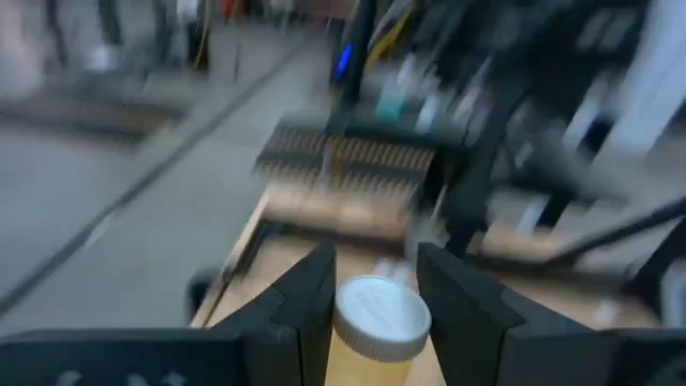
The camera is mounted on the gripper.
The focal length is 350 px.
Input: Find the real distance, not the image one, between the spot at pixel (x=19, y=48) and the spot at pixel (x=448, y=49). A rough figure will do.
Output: The spot at pixel (x=19, y=48) and the spot at pixel (x=448, y=49) sit about 4.8 m from each other.
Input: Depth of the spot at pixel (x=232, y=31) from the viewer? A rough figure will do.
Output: The spot at pixel (x=232, y=31) has a depth from the camera of 5.6 m.
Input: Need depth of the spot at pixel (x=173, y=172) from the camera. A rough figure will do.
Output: In camera coordinates, the spot at pixel (x=173, y=172) has a depth of 2.3 m.
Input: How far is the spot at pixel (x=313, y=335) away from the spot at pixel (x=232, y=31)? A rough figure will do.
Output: Taking depth into account, the spot at pixel (x=313, y=335) and the spot at pixel (x=232, y=31) are 6.4 m apart.
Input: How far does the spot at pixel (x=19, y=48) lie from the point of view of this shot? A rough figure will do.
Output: In camera coordinates, the spot at pixel (x=19, y=48) has a depth of 3.4 m.
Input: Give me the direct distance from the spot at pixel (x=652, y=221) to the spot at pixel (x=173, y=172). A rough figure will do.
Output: In the real scene, the spot at pixel (x=652, y=221) and the spot at pixel (x=173, y=172) are separated by 2.4 m, point to point.
